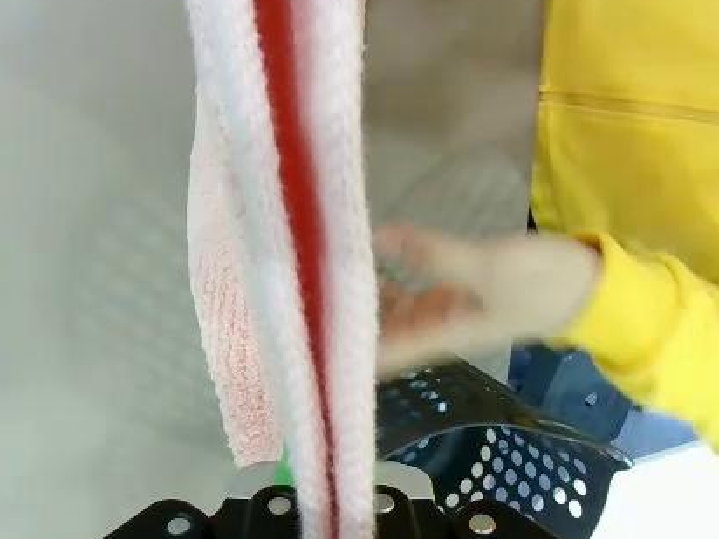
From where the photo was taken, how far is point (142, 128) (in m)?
0.452

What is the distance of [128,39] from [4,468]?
1.292ft

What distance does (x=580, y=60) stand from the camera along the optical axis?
19.62 inches

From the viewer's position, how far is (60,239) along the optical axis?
45.7 cm

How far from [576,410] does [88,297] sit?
3.550 feet

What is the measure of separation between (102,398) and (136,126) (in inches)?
9.21

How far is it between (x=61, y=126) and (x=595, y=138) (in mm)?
423

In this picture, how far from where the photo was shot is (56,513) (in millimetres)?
525

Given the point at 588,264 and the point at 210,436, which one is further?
the point at 210,436

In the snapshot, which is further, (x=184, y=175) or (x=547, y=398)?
(x=547, y=398)

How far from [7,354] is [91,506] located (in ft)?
0.566

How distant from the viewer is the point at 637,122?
445mm

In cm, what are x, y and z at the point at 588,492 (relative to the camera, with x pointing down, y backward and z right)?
(17.5, -45.7, 18.3)

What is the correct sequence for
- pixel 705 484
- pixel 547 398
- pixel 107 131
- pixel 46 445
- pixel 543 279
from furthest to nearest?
pixel 547 398 → pixel 705 484 → pixel 46 445 → pixel 107 131 → pixel 543 279

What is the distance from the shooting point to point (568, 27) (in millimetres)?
510

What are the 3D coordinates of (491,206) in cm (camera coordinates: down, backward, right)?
(-5.6, -56.1, 11.9)

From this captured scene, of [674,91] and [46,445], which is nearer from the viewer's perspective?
[674,91]

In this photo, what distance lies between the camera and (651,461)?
2.502ft

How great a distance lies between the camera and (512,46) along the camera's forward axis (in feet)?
1.712

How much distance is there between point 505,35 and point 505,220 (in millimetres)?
166

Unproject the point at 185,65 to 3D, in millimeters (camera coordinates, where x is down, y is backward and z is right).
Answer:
(-155, -448, -129)

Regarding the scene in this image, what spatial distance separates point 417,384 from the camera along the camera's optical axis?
44.5 cm

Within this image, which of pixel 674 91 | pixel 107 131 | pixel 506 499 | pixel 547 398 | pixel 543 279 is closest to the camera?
pixel 543 279
